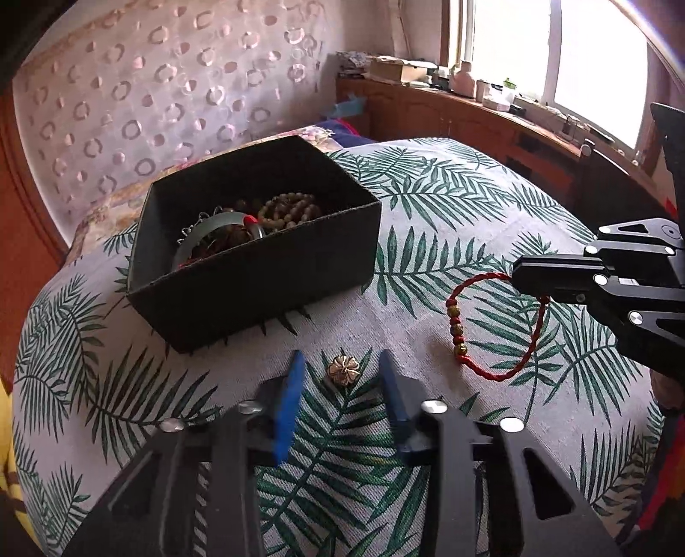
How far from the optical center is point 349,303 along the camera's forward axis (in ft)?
0.50

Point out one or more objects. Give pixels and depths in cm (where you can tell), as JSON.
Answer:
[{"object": "gold flower ornament", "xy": [343, 371], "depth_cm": 12.2}, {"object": "black open box", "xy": [266, 266], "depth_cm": 11.4}, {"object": "wooden cabinet", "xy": [471, 120], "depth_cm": 99.4}, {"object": "jade bangle", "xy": [214, 232]}]

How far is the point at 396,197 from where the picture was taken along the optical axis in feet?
0.74

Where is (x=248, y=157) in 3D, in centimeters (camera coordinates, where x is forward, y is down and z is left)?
(18.0, -10.7, 7.4)

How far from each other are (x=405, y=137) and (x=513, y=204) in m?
1.49

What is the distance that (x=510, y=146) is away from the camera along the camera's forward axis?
90.1 centimetres

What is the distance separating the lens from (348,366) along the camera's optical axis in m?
0.12

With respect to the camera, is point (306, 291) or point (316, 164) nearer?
point (306, 291)

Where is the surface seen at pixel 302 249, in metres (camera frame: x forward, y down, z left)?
(0.118, -0.019, 0.018)

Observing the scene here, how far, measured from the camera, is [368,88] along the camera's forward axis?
1.43 m

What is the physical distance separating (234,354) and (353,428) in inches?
2.87

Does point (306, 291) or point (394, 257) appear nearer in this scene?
point (306, 291)

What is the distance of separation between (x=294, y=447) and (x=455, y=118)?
1504 millimetres

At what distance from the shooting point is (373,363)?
130mm

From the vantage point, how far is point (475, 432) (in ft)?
0.21

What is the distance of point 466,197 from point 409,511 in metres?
0.26

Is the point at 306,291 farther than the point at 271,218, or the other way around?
the point at 271,218

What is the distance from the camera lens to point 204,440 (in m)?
0.06
